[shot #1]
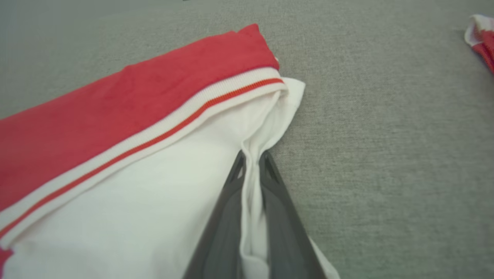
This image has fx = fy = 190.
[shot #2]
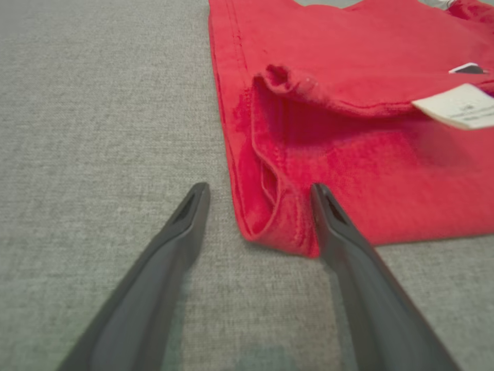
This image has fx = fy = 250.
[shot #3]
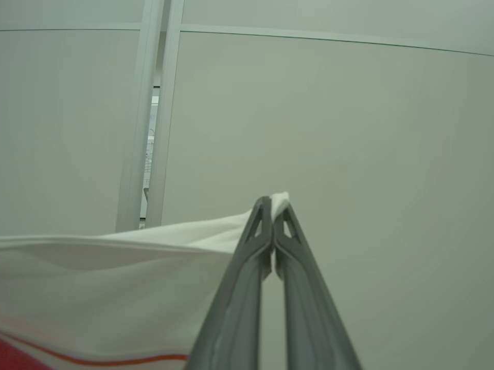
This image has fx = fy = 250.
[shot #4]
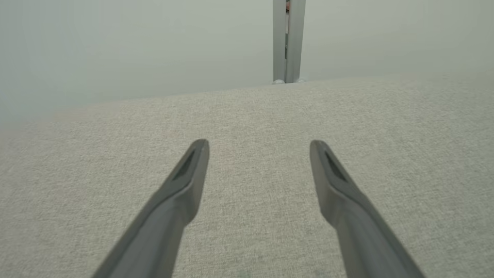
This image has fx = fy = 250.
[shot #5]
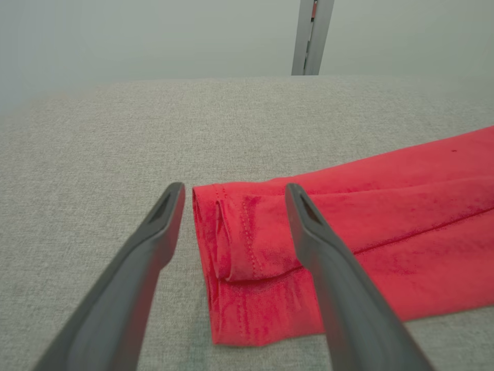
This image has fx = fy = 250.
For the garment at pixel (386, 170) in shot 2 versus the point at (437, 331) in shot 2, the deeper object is the garment at pixel (386, 170) in shot 2.
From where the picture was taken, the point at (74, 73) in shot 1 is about 17.6 cm away.
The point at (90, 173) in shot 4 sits 23.8 cm from the camera.
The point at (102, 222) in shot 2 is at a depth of 9.0 cm.
